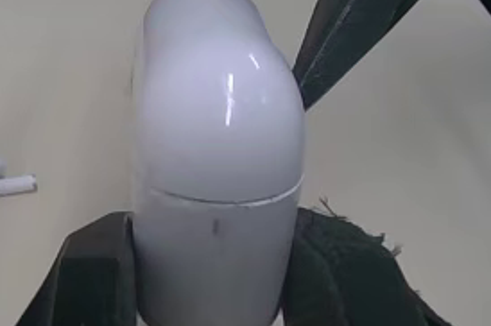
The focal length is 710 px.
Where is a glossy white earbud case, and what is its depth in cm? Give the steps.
Location: (217, 172)
Endpoints: (134, 167), (303, 171)
Size in pixels = sqrt((303 - 134)**2 + (171 - 167)**2) = 169 px
Actual size ~ 1.9 cm
Distance from the camera = focal length * actual size / size in pixels = 710 * 1.9 / 169 = 8.0 cm
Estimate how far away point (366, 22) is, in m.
0.103
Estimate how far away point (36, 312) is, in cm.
7.3
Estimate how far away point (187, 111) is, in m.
0.076
